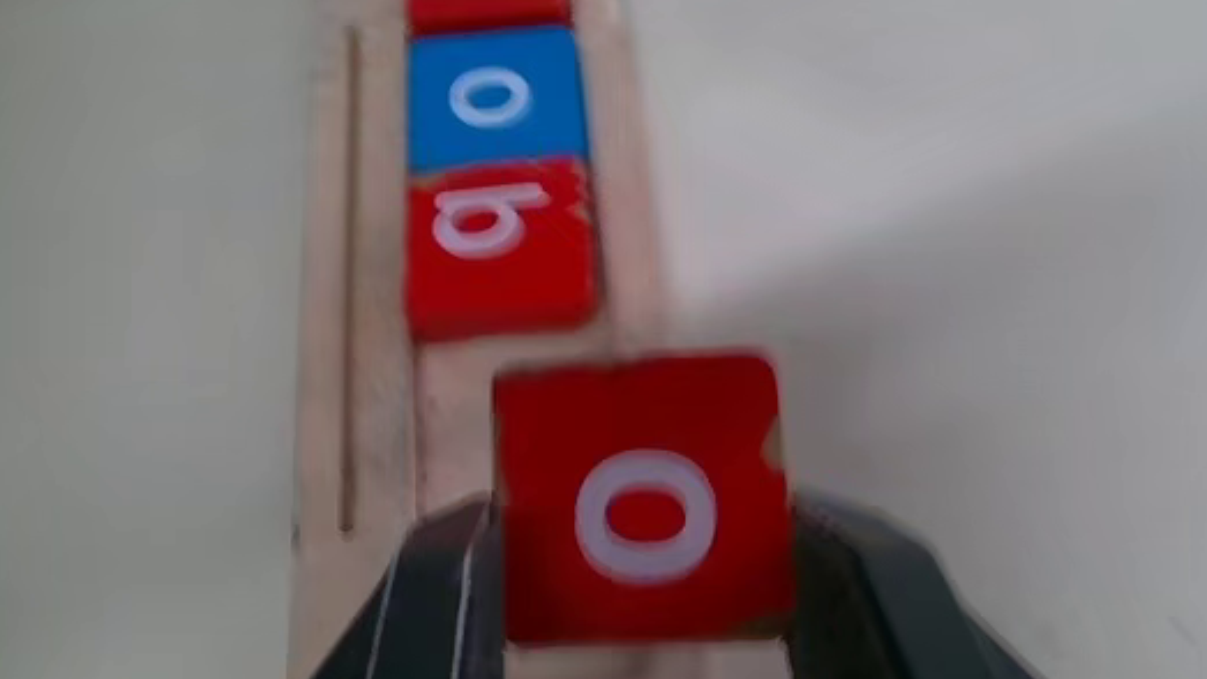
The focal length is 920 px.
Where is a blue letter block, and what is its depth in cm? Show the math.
Location: (495, 93)
Edge pixels: (410, 107), (580, 90)
Apparent size = √((580 - 410)² + (107 - 90)²) = 171 px
Physical size ≈ 3.1 cm
Depth = focal length · physical size / apparent size = 920 · 3.1 / 171 = 16.7 cm
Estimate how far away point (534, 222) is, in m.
0.151
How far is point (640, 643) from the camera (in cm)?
9.3
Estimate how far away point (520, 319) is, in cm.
14.7
